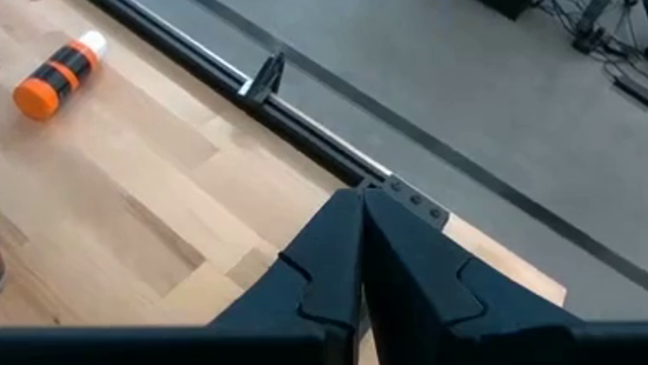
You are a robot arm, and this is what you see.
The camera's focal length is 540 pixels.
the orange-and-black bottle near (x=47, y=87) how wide Around 34 millimeters, I'd say.
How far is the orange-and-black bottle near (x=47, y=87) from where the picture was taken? That's 441 millimeters.
